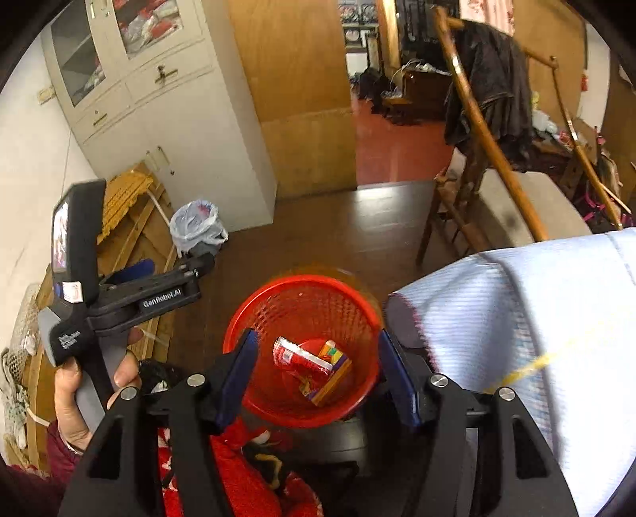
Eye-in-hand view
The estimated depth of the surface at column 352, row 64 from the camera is 2826 millimeters.
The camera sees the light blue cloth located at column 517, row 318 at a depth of 93 millimeters.
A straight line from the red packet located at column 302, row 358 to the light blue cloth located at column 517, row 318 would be 343 millimeters long.
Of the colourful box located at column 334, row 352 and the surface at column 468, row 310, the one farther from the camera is the colourful box located at column 334, row 352.
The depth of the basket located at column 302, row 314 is 415 millimeters.
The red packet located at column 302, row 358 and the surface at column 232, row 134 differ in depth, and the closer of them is the red packet located at column 302, row 358.
